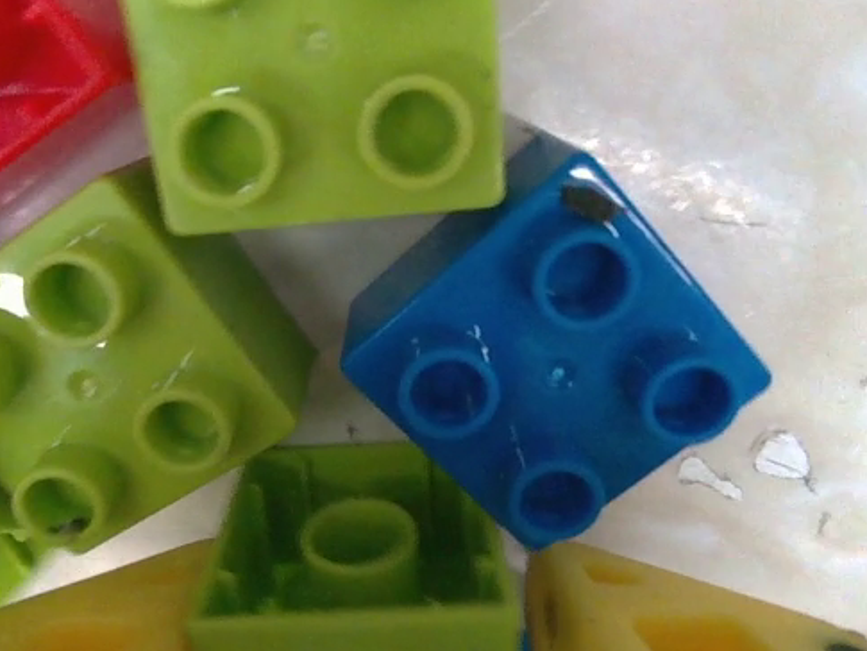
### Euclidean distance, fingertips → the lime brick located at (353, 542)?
13 mm

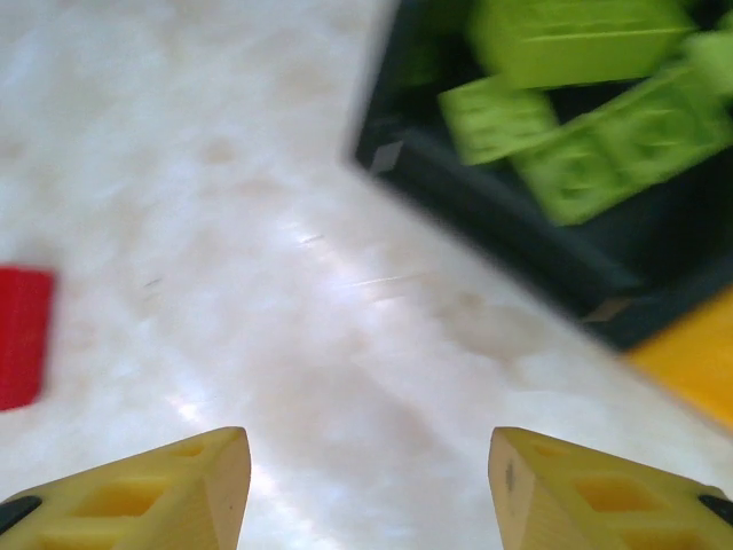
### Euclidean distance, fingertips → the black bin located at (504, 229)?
89 mm

